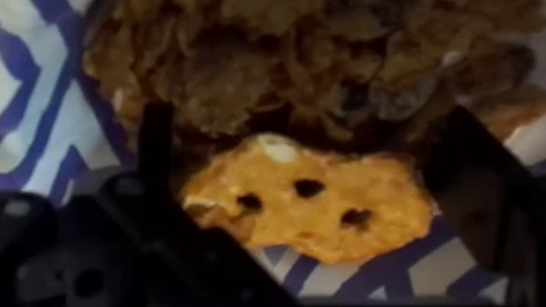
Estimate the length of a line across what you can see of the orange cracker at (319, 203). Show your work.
Actual size ≈ 5.8 cm
Opposite edges: (183, 181), (431, 222)
Apparent size = √((431 − 183)² + (222 − 181)²) = 251 px
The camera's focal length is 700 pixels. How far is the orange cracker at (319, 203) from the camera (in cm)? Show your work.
Distance = focal length × actual size / apparent size = 700 × 5.8 / 251 = 16.2 cm
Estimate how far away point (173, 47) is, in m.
0.141
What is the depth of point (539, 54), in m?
0.143
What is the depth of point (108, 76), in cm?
14.5
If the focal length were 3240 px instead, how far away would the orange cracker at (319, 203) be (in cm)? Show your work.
Distance = focal length × actual size / apparent size = 3240 × 5.8 / 251 = 74.9 cm
